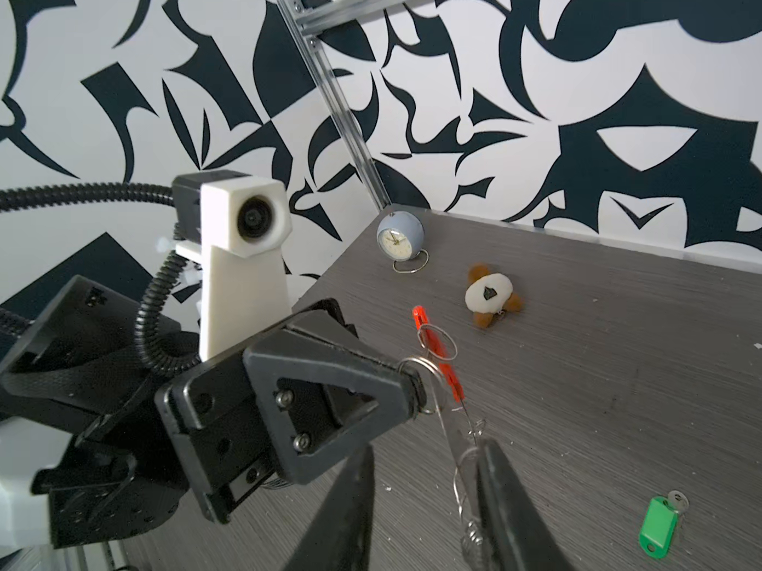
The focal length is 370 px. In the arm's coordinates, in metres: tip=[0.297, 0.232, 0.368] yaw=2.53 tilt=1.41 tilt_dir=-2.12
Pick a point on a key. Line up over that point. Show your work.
Key: pixel (656, 531)
Where the gripper would land: below the image
Offset right in the image ≈ 0.098 m
Offset up in the image ≈ 0.077 m
Image right, in the arm's axes = (cos(yaw), sin(yaw)) = (cos(2.53), sin(2.53)) = (-0.819, 0.574)
Image up, in the arm's axes = (-sin(yaw), cos(yaw)) = (-0.574, -0.819)
Move = offset right × image right + offset up × image up = 0.098 × (-0.819, 0.574) + 0.077 × (-0.574, -0.819) = (-0.124, -0.007) m
Goal = tip + move = (0.297, 0.232) + (-0.124, -0.007) = (0.173, 0.225) m
Distance to move = √((-0.124)² + (-0.007)²) = 0.124 m
Lined up to begin with (within 0.02 m)? 0.124 ≥ 0.02, so no
